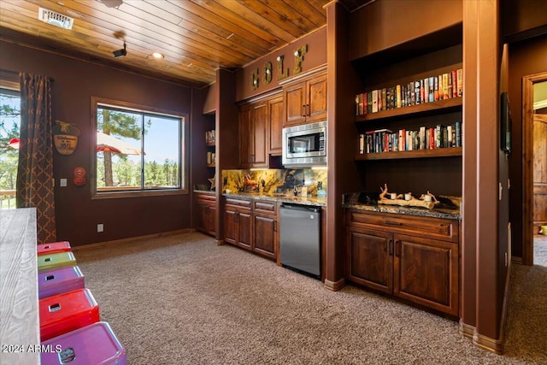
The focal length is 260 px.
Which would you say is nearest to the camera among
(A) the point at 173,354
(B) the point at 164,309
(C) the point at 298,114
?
(A) the point at 173,354

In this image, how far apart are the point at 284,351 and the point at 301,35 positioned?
339cm

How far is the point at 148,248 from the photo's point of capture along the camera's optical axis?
418 centimetres

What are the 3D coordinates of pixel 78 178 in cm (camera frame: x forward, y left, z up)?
(401, 302, 7)

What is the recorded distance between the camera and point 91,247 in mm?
4125

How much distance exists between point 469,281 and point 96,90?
5352 mm

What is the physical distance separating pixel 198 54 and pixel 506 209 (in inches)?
169

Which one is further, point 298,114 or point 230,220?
point 230,220

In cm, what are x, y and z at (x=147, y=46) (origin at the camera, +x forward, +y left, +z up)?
(367, 179, 193)

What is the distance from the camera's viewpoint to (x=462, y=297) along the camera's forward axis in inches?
77.0

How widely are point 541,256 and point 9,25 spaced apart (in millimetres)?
7788

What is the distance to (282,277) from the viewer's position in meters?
3.03

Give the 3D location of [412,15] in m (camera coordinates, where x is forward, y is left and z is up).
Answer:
(2.36, -1.26, 1.52)

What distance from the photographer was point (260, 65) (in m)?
4.04

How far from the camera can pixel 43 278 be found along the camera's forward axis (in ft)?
4.97

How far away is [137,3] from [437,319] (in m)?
4.14

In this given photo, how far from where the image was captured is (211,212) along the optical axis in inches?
190

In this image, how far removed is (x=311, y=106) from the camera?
3.21 metres

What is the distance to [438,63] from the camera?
2611 millimetres

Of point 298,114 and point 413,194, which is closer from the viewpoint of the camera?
point 413,194

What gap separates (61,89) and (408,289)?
519 cm

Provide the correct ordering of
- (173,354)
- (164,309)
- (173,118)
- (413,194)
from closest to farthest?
(173,354)
(164,309)
(413,194)
(173,118)

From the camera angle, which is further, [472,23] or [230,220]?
[230,220]
